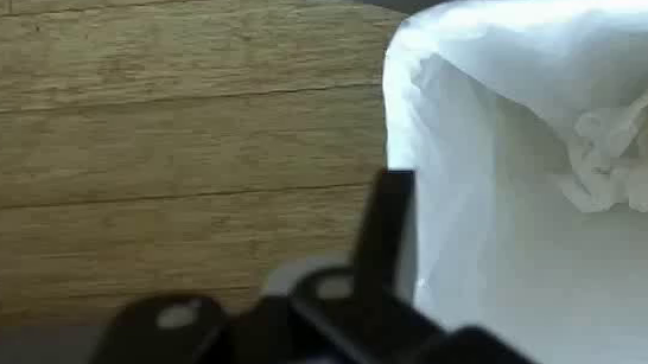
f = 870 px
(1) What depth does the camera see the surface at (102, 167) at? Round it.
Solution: About 143 centimeters
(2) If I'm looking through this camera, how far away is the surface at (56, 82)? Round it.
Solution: About 143 centimeters
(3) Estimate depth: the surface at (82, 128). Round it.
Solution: About 143 centimeters
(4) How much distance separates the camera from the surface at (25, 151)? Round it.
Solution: About 146 centimeters
